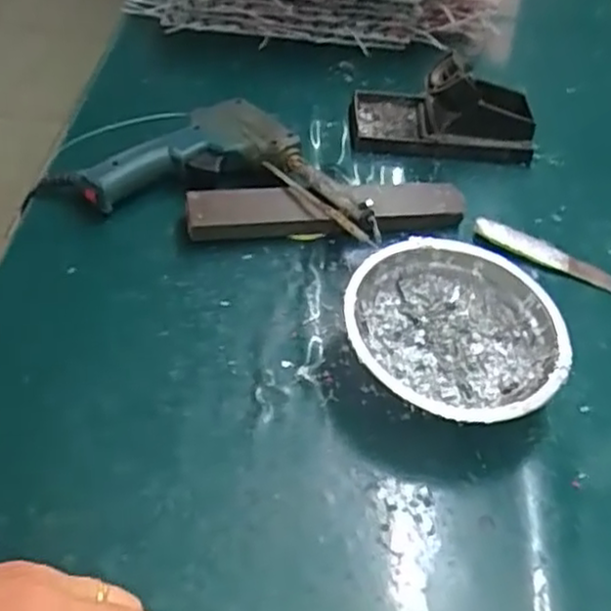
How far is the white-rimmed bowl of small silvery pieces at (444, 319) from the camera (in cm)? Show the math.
Edges: (346, 332), (568, 332)
True size ≈ 13.1 cm
Size in the image = 568 - 346 = 222 px
Focal length ≈ 720 px
Distance from the camera = focal length × true size / size in the image = 720 × 13.1 / 222 = 42.5 cm
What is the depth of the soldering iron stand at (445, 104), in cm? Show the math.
Edges: (348, 110), (535, 124)
True size ≈ 15.4 cm
Size in the image = √((535 - 348)² + (124 - 110)²) = 188 px
Distance from the camera = focal length × true size / size in the image = 720 × 15.4 / 188 = 59.0 cm
